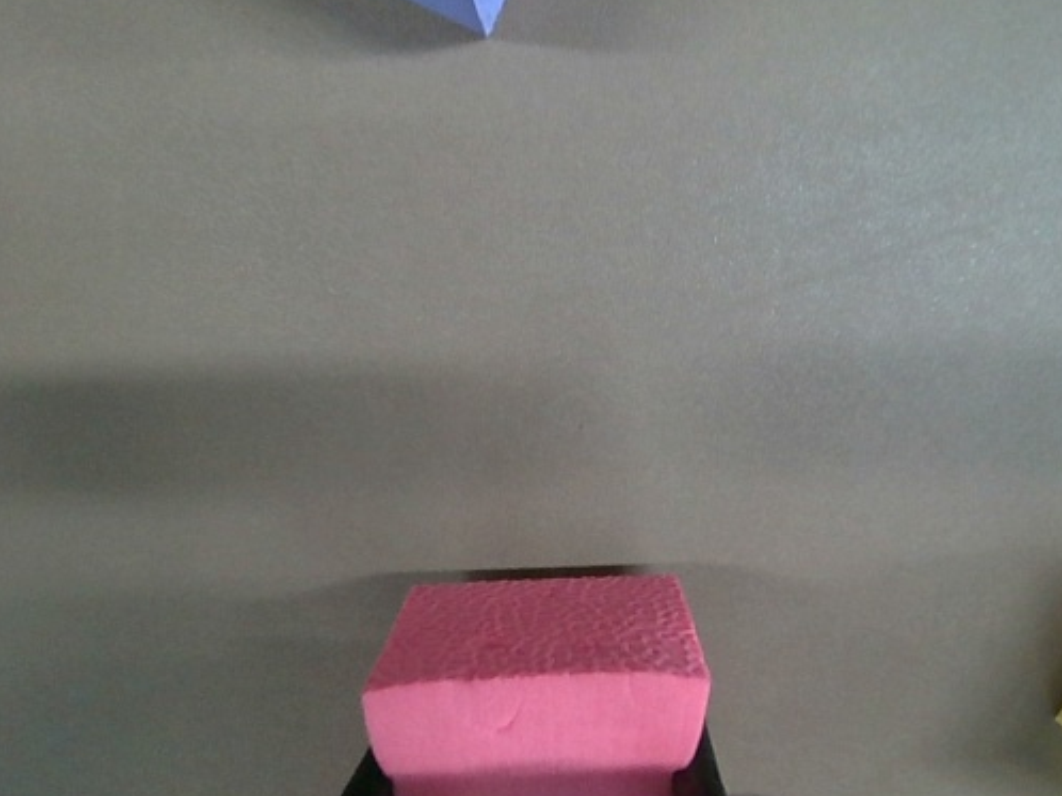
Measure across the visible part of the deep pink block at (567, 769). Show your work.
True size ≈ 4.7 cm
Endpoints: (384, 769), (674, 769)
Apparent size = 674 − 384 = 290 px
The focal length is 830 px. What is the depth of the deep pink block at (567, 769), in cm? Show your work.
Depth = focal length × true size / apparent size = 830 × 4.7 / 290 = 13.5 cm
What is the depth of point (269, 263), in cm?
19.1
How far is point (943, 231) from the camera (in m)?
0.193
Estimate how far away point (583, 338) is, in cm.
19.5
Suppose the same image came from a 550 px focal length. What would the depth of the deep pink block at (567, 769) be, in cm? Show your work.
Depth = focal length × true size / apparent size = 550 × 4.7 / 290 = 8.9 cm
